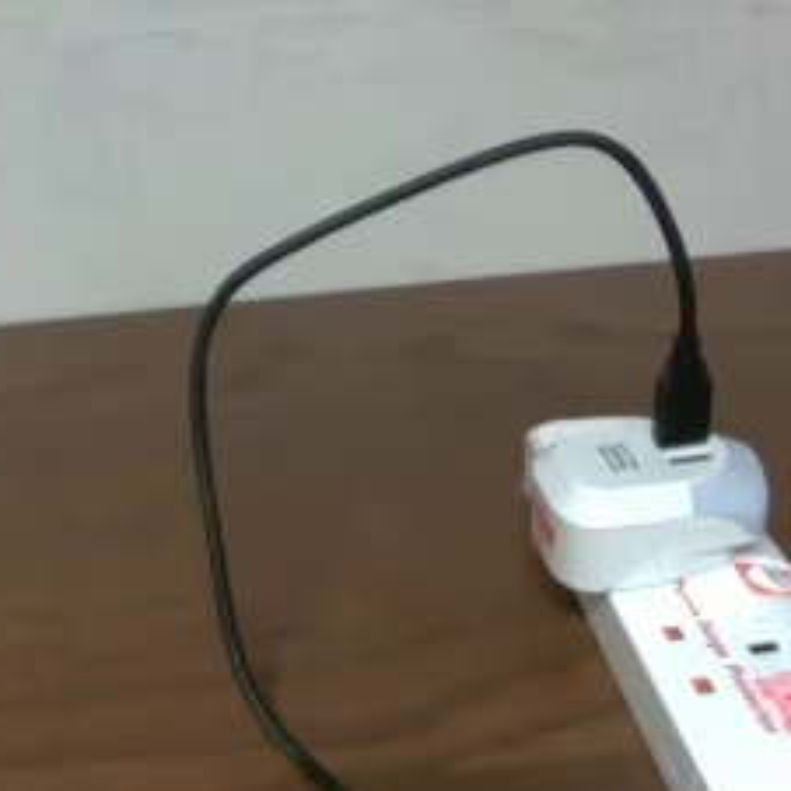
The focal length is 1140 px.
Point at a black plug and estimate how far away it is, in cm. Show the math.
Pixel: (680, 390)
Endpoints: (684, 334), (684, 442)
Size in the image = 442 − 334 = 108 px
True size ≈ 3.3 cm
Depth = focal length × true size ÷ size in the image = 1140 × 3.3 ÷ 108 = 34.8 cm
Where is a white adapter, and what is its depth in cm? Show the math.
Pixel: (649, 512)
Endpoints: (531, 509), (768, 493)
Size in the image = √((768 − 531)² + (509 − 493)²) = 238 px
True size ≈ 7.2 cm
Depth = focal length × true size ÷ size in the image = 1140 × 7.2 ÷ 238 = 34.5 cm
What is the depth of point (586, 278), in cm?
60.5
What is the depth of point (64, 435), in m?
0.501
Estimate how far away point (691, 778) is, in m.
0.289
